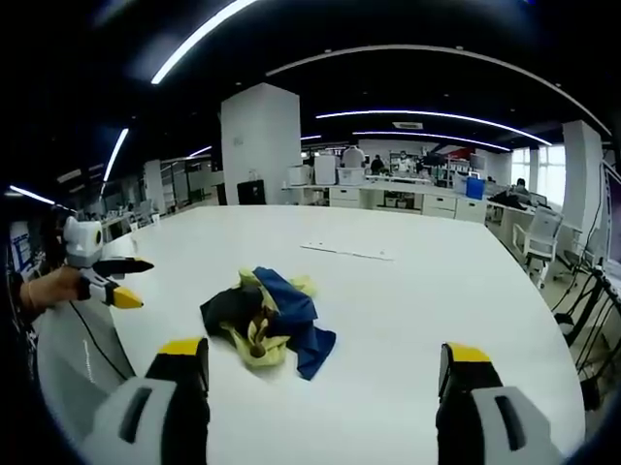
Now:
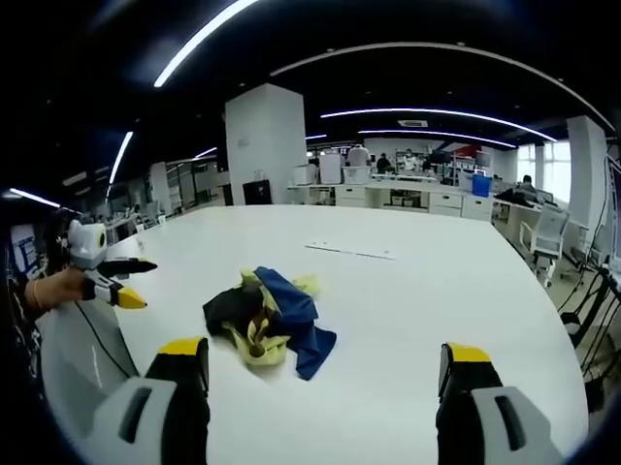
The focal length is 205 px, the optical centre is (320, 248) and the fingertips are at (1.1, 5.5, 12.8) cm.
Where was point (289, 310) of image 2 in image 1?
[288, 311]
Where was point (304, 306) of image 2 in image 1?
[303, 306]
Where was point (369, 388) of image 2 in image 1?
[369, 388]
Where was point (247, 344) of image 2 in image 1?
[248, 344]
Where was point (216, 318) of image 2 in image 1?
[215, 318]
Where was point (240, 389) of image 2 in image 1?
[240, 389]
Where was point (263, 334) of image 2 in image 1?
[263, 334]
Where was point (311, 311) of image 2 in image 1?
[311, 311]
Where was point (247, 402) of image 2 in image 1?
[249, 403]
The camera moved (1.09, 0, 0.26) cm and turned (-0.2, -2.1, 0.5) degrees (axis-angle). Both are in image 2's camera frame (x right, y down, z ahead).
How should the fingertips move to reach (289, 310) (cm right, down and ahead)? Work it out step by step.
Same point in image 1: (288, 311)
Lens distortion: small
Without the rotation = (288, 311) rotated by (0.2, 2.1, -0.5) degrees = (296, 310)
Parallax in x = 296 − 289 = 7 px, too small to triangulate
Depth by eye ≈ 30.2 cm
Right of the camera ≈ -4.8 cm
Down from the camera ≈ 9.6 cm
From the fingertips = (right, down, depth) − fingertips = (-4.8, 9.6, 30.2) − (1.1, 5.5, 12.8) = (-5.9, 4.1, 17.4) cm
Between the fingers? no
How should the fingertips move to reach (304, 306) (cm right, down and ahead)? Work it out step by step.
Same point in image 1: (303, 306)
Lens distortion: small
Without the rotation = (303, 306) rotated by (0.2, 2.1, -0.5) degrees = (311, 305)
Parallax in x = 311 − 304 = 7 px, too small to triangulate
Depth by eye ≈ 30.5 cm
Right of the camera ≈ -2.4 cm
Down from the camera ≈ 8.9 cm
From the fingertips = (right, down, depth) − fingertips = (-2.4, 8.9, 30.5) − (1.1, 5.5, 12.8) = (-3.5, 3.4, 17.7) cm
Between the fingers? no
